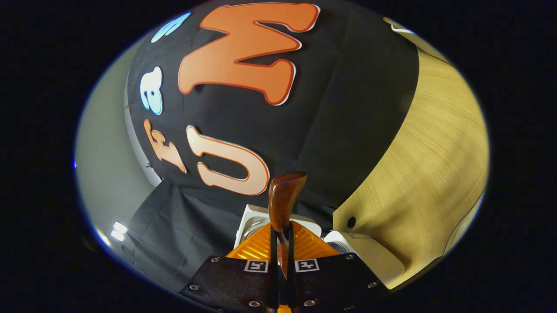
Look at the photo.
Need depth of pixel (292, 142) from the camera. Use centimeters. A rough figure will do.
36 cm
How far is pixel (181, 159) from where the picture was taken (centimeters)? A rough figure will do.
48 cm
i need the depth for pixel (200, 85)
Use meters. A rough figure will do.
0.27 m
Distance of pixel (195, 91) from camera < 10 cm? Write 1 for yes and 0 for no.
0
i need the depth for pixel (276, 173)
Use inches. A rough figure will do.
17 in
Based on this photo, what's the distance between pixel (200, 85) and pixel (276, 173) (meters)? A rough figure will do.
0.37 m
